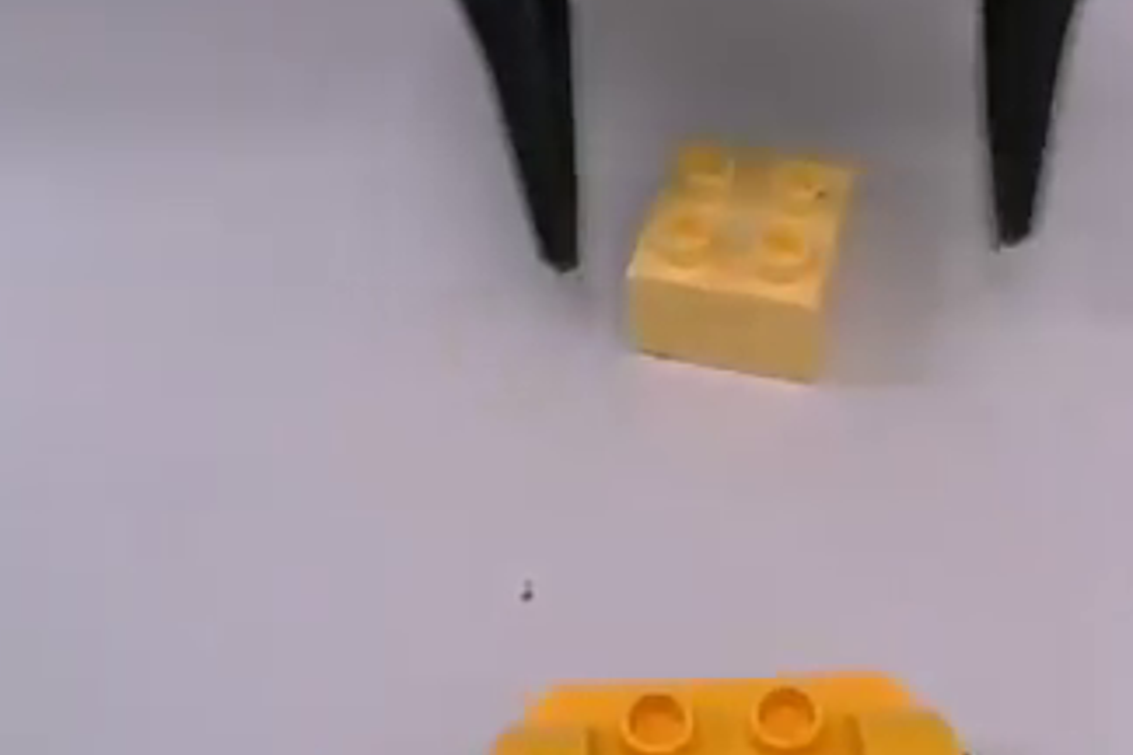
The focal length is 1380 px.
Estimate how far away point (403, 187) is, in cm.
26.3
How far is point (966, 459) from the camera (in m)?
0.22
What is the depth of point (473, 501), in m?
0.22
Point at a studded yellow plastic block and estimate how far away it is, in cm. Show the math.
Location: (739, 242)
Edge pixels: (637, 244), (831, 274)
Size in pixels = √((831 - 637)² + (274 - 244)²) = 196 px
True size ≈ 3.3 cm
Distance from the camera = focal length · true size / size in pixels = 1380 · 3.3 / 196 = 23.2 cm
